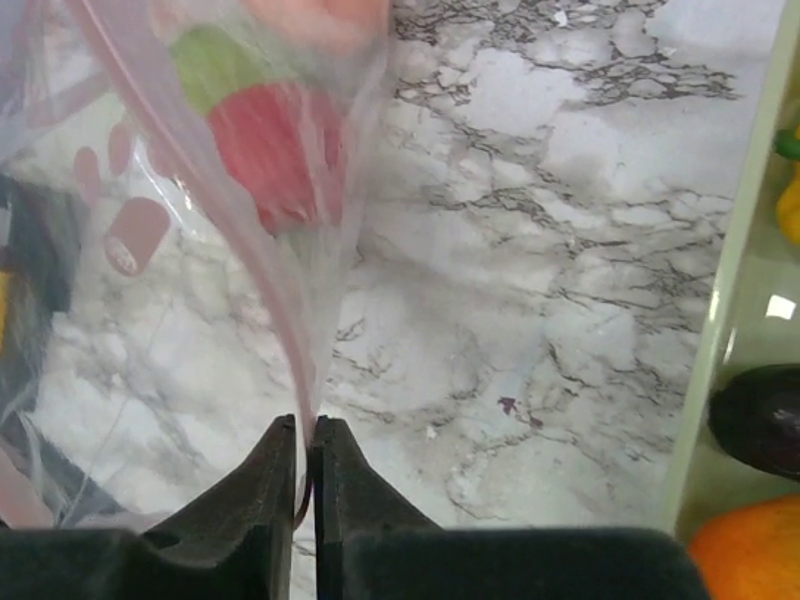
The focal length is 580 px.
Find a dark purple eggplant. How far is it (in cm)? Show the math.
Location: (755, 415)
Endpoints: (755, 369), (755, 468)
Size in the image = 468 - 369 = 99 px
Actual size ~ 3.7 cm
Depth = focal length * actual size / size in the image = 580 * 3.7 / 99 = 21.7 cm
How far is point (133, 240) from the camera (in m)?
0.447
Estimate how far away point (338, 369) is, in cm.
35.3
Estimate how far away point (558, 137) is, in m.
0.287
